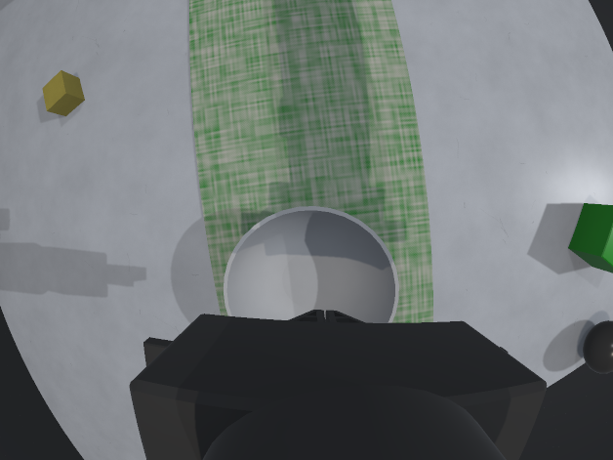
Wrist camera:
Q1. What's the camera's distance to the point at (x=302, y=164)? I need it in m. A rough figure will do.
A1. Approx. 0.27 m

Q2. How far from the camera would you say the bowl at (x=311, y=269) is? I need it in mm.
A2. Approx. 277 mm

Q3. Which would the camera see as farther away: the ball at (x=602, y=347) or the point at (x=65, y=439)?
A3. The point at (x=65, y=439)

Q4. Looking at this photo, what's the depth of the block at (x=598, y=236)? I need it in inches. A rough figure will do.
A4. Approx. 9 in

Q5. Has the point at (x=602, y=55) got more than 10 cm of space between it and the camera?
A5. Yes

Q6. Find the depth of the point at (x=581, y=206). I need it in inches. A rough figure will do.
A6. Approx. 10 in

